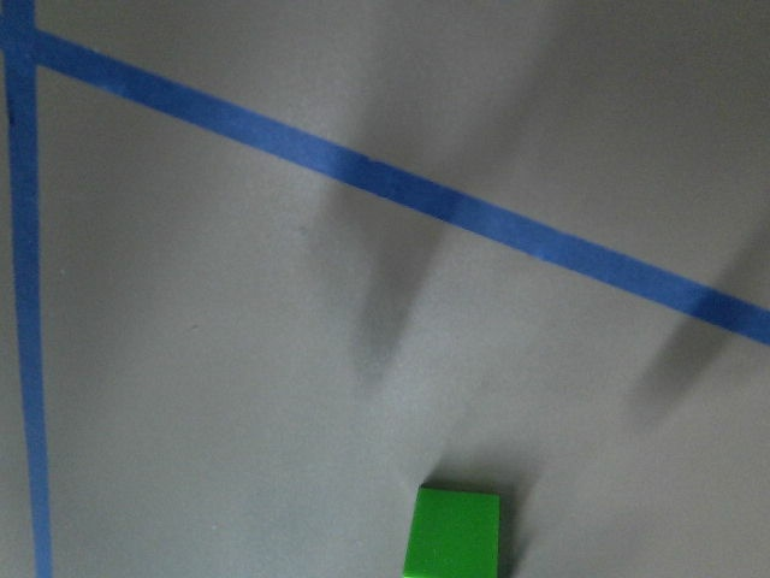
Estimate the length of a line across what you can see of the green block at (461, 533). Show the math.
True size ≈ 3.2 cm
Opposite edges: (412, 532), (498, 535)
Size in the image = √((498 − 412)² + (535 − 532)²) = 86 px
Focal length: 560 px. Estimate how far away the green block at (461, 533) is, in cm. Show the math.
Distance = focal length × true size ÷ size in the image = 560 × 3.2 ÷ 86 = 20.8 cm
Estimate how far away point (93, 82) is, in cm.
16.6
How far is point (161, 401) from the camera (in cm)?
22.8
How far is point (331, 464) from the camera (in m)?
0.23
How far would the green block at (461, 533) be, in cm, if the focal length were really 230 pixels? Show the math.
Distance = focal length × true size ÷ size in the image = 230 × 3.2 ÷ 86 = 8.6 cm
